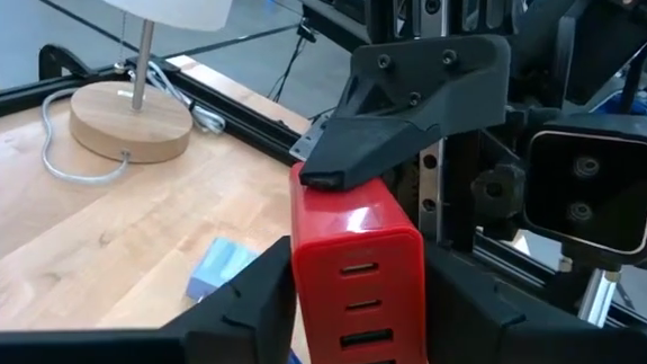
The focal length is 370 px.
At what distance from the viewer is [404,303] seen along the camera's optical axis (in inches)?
3.18

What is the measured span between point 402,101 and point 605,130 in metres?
0.073

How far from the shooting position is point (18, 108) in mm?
407

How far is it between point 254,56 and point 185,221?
315.1 cm

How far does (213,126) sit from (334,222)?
0.482 metres

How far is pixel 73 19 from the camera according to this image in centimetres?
261.1

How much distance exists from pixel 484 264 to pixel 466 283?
0.520 meters

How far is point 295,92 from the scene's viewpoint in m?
2.844

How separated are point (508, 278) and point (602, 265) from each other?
1.452ft

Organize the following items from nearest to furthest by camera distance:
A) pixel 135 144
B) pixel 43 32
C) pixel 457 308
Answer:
1. pixel 457 308
2. pixel 135 144
3. pixel 43 32

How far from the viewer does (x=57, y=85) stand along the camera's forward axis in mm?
453

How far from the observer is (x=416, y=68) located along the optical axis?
134 mm

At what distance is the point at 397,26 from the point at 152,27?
1.113 ft

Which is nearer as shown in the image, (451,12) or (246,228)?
(451,12)

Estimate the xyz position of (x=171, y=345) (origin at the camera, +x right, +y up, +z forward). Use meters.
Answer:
(-0.015, -0.016, 0.035)

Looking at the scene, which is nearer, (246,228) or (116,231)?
(116,231)

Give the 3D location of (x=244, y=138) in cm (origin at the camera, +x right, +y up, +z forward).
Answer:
(-12.0, 6.6, 54.9)

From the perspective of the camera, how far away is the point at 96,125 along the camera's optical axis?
1.299 feet

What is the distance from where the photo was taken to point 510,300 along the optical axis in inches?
2.62

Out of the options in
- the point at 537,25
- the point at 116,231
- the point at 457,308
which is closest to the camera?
the point at 457,308

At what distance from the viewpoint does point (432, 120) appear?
4.64 inches

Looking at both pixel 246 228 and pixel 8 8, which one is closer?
pixel 246 228

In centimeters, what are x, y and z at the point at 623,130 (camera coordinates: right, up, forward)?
(10.6, 1.8, 13.0)
